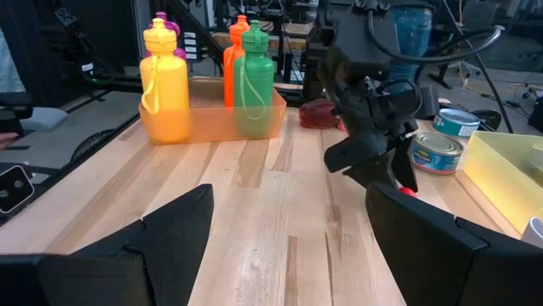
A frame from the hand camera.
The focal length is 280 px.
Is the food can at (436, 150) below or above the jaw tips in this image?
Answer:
In the image, the food can at (436, 150) is above the jaw tips.
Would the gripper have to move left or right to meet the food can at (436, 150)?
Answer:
Right, I think.
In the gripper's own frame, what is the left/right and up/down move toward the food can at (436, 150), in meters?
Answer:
Shift 0.255 meters to the right and 0.097 meters down.
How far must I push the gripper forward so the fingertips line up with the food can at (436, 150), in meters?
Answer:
Close to 0.316 meters.
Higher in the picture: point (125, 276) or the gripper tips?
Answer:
The gripper tips are higher in the picture.
